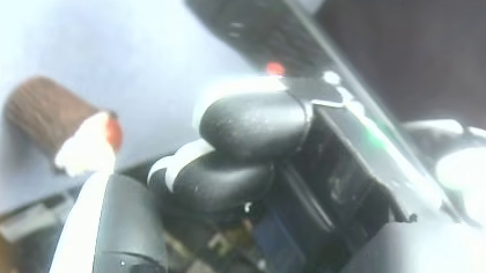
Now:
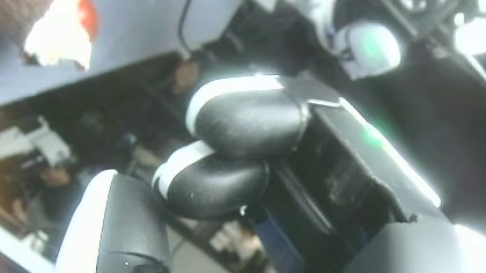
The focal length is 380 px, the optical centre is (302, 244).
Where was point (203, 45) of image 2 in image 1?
hidden
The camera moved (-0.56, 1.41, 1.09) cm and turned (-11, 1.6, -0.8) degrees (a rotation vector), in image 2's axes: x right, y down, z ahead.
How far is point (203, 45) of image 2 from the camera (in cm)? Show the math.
In image 1: hidden, so can't triangulate
Depth ≈ 62.1 cm
